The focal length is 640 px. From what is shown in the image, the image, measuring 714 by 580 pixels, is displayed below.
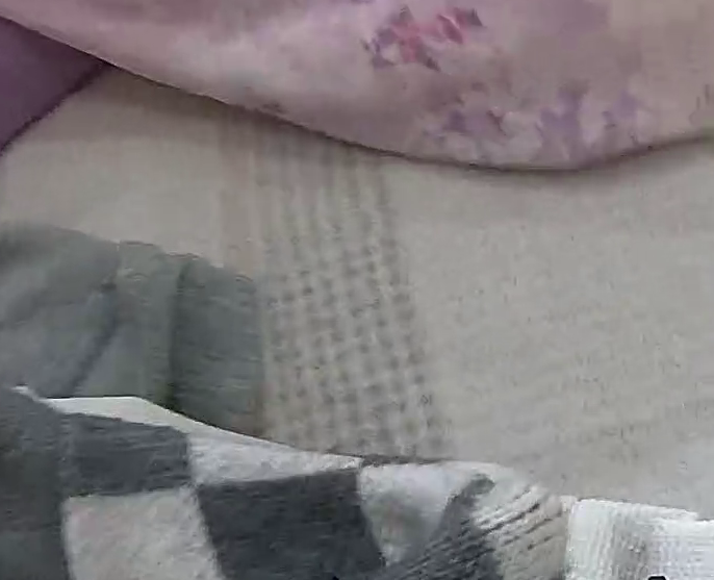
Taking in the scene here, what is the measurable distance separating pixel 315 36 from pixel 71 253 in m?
0.140

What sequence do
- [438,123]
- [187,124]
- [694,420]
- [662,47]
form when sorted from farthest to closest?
[187,124]
[438,123]
[662,47]
[694,420]

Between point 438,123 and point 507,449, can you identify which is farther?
point 438,123

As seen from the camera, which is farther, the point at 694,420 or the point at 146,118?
the point at 146,118

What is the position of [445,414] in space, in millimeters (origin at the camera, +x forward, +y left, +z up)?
(201, -28, -40)

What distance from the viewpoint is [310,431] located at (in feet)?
0.711

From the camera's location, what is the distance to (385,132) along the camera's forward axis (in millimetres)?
265

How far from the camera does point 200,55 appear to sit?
0.297 meters

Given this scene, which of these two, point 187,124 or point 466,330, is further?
point 187,124

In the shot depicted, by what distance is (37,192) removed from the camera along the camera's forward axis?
12.73 inches

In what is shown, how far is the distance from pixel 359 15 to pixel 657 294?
0.165 meters

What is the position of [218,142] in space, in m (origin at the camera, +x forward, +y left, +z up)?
(0.296, 0.067, 0.071)

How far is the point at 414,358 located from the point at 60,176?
229 mm

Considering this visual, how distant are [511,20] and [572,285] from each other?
0.112 meters

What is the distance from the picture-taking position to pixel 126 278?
253mm

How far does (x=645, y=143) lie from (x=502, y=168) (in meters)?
0.056

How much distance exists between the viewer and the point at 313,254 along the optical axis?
25.2cm

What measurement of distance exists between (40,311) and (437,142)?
18.1 cm

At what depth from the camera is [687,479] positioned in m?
0.166

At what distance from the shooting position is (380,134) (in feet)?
0.870

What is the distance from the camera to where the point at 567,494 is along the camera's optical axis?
17.8 cm

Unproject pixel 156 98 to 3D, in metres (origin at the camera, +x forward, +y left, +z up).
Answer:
(0.324, 0.109, 0.105)

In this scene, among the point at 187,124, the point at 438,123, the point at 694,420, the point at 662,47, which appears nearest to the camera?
the point at 694,420
